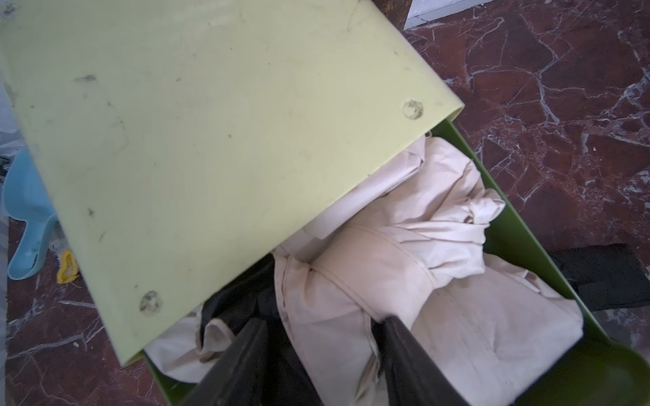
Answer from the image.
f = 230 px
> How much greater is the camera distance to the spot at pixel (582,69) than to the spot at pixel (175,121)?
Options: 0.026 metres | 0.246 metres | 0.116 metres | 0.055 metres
0.246 metres
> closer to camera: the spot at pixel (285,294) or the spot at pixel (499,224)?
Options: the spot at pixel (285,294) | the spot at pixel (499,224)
the spot at pixel (285,294)
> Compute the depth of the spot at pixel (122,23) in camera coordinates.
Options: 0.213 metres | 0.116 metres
0.116 metres
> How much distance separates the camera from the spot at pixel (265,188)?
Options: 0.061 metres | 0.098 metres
0.098 metres
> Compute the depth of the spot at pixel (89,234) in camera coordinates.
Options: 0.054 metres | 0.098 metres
0.098 metres
